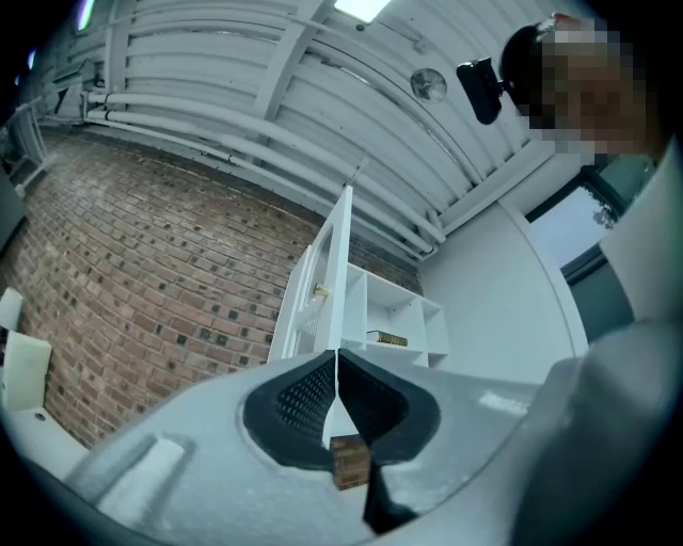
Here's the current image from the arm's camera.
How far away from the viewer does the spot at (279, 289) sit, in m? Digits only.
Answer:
0.81
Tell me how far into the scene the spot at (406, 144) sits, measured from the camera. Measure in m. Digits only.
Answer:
1.05
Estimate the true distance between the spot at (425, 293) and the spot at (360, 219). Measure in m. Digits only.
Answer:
1.01
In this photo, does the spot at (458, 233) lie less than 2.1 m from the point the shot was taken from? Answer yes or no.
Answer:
Yes
